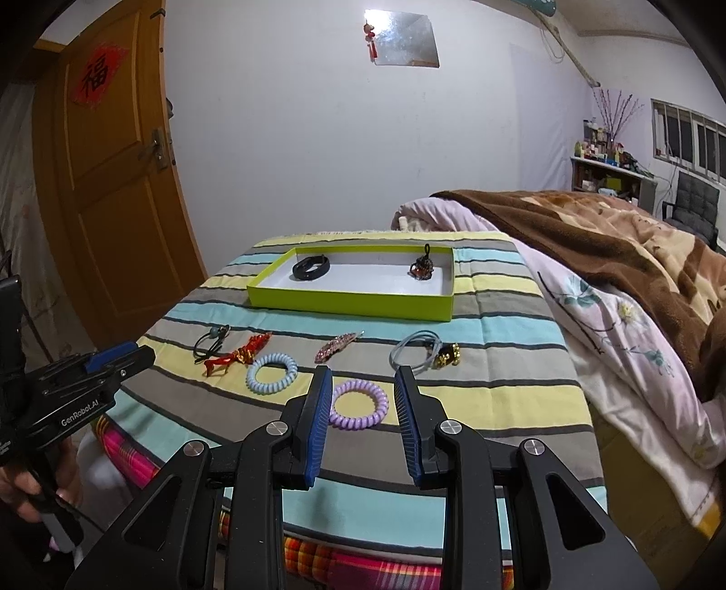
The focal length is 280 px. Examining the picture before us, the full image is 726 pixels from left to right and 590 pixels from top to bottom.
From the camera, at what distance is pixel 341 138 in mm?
1234

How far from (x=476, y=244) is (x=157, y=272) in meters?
1.27

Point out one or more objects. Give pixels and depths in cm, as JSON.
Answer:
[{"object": "brown blanket", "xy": [590, 236], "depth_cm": 50.4}]

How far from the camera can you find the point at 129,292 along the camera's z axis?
3.432 ft

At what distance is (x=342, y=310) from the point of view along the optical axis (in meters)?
0.34

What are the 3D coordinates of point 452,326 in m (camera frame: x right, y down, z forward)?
(0.101, 0.023, 0.297)

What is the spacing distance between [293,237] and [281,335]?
1.248ft

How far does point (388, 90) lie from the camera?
1.14 meters

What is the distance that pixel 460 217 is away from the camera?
0.67 m

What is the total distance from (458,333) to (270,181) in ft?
4.28

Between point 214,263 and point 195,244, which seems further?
point 214,263

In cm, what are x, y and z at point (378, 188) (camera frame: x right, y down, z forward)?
(9.6, -62.8, 141.2)

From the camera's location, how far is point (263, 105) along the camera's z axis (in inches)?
41.43

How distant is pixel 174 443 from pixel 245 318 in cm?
20.3

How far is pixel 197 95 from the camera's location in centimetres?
91.8

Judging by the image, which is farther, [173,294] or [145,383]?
[173,294]

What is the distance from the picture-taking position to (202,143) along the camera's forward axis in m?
1.07

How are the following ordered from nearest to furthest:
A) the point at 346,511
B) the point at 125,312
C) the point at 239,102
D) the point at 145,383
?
the point at 346,511 < the point at 145,383 < the point at 239,102 < the point at 125,312
